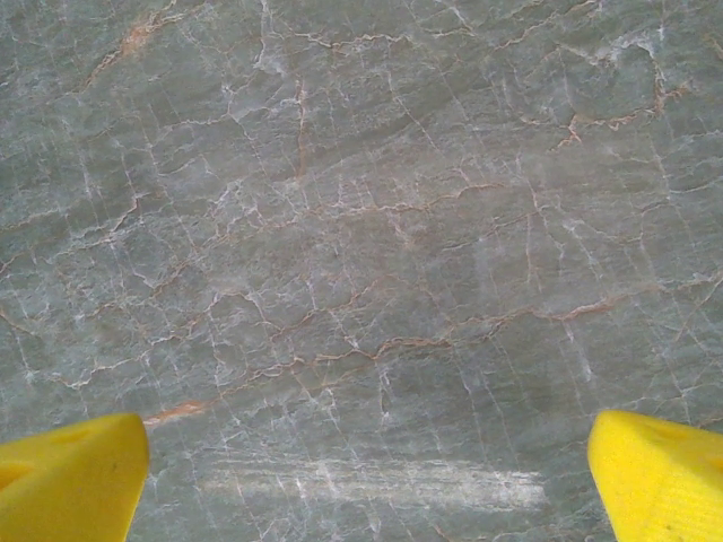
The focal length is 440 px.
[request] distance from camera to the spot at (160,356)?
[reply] about 196mm
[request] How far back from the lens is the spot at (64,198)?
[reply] about 205mm
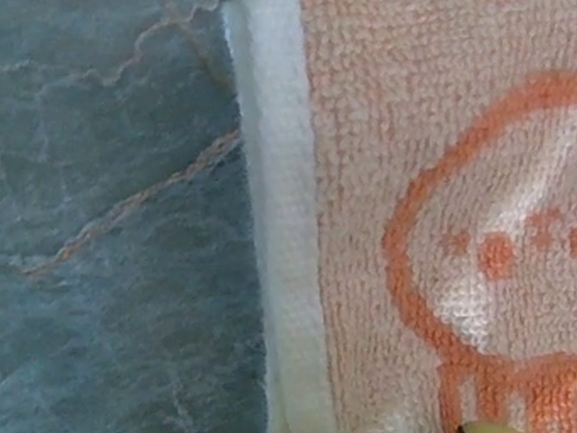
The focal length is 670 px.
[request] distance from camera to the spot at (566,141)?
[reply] about 91mm
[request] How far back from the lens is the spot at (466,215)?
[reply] about 91mm
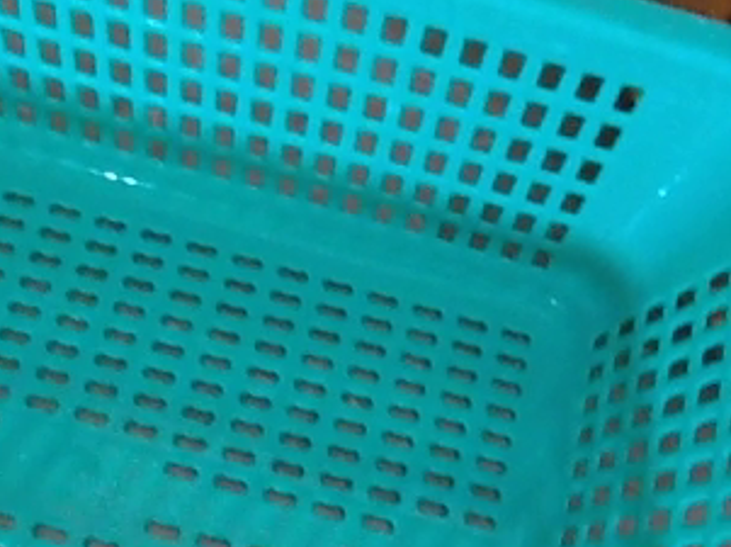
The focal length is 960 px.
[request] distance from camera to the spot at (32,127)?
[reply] about 308mm
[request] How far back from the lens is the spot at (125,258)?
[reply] about 307mm
